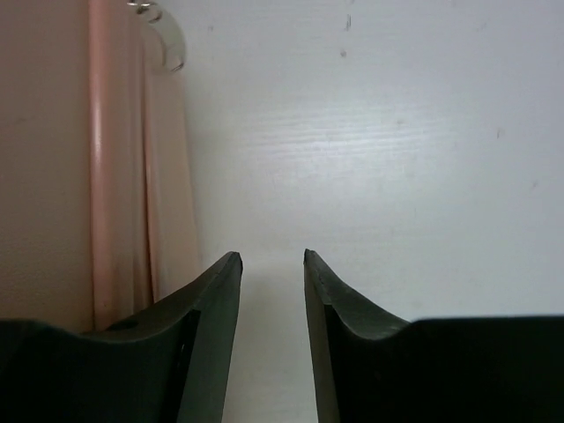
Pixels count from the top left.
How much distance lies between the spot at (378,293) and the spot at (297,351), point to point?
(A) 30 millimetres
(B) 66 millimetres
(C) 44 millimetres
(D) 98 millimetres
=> (B)
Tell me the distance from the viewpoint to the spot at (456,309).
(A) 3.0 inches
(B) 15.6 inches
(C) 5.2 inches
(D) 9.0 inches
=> (D)
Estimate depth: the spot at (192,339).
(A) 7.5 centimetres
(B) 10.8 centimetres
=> (A)
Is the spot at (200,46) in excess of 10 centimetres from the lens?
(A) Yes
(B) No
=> (A)
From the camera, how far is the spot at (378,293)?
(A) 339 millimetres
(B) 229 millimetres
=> (B)
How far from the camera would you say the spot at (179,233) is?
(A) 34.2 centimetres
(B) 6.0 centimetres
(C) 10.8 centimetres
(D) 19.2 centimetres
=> (D)
